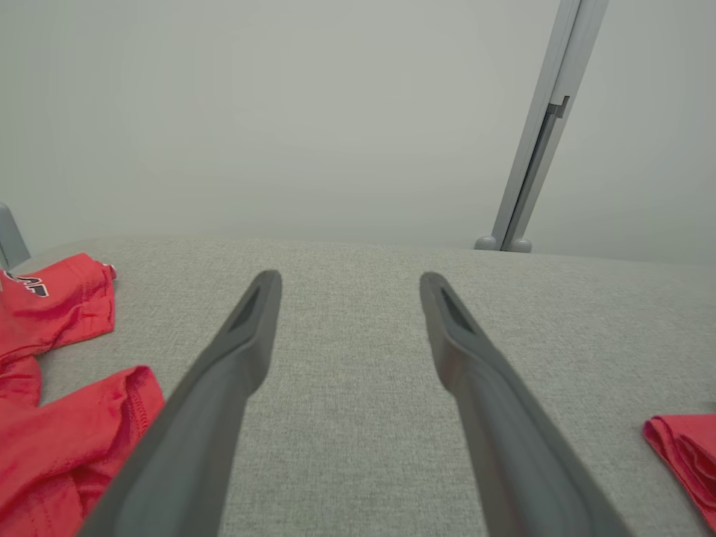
<question>How far are the point at (142, 409) and the point at (21, 101) from each other?
A. 703 mm
B. 378 mm</question>
<answer>A</answer>
<question>How far away does the point at (652, 42) sit from the point where this was shot?
A. 345 mm
B. 521 mm
C. 151 mm
D. 228 mm</question>
<answer>B</answer>
<question>Depth estimate for the point at (527, 189), please.
A. 669 mm
B. 447 mm
C. 1002 mm</question>
<answer>A</answer>
<question>Which sits in front relative to the camera, the point at (49, 226) or the point at (142, 409)?
A. the point at (49, 226)
B. the point at (142, 409)</question>
<answer>B</answer>
